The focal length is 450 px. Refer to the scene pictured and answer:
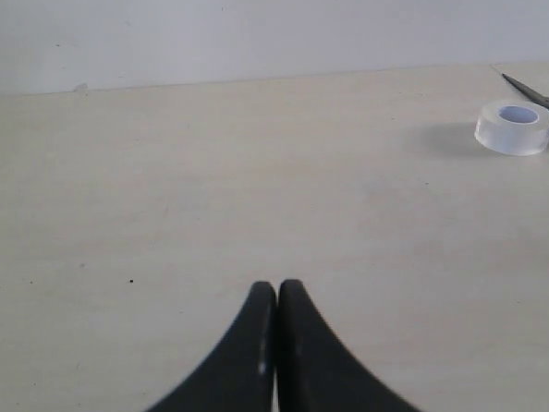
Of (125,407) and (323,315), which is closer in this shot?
(125,407)

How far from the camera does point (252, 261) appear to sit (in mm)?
376

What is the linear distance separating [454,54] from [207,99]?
14.47 inches

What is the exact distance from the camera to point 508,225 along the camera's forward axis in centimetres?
39.7

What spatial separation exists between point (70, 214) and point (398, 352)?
12.52 inches

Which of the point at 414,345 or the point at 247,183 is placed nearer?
the point at 414,345

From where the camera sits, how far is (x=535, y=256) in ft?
1.208

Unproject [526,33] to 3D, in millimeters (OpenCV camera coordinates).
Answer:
(363, -249, 650)

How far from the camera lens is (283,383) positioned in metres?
0.099

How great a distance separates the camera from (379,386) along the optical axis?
0.241ft

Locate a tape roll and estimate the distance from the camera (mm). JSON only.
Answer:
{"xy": [515, 127], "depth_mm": 466}

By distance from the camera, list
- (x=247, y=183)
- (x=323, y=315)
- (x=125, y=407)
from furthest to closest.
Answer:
(x=247, y=183)
(x=323, y=315)
(x=125, y=407)

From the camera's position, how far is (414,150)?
0.502 metres

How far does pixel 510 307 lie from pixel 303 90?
0.415m

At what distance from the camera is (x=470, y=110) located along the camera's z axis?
1.880ft

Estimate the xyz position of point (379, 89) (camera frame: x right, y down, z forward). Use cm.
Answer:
(14.7, -16.4, 63.4)

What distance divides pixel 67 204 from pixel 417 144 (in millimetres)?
374

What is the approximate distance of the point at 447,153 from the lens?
0.494 meters
